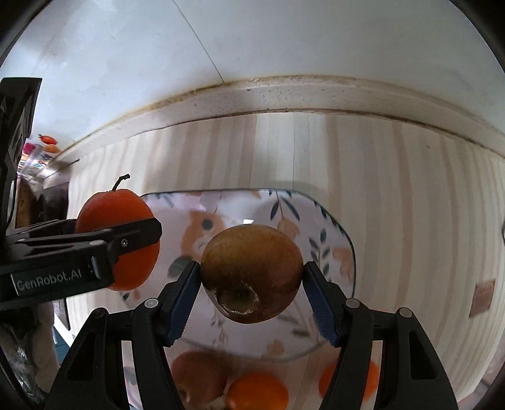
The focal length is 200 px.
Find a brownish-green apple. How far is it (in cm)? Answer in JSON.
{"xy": [251, 271], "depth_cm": 8.7}
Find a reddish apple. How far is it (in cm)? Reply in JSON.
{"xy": [198, 375], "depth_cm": 13.7}
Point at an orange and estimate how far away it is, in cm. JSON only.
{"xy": [126, 205], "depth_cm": 12.1}
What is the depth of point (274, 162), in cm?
20.0
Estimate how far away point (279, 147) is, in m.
0.201
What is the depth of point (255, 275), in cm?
8.7
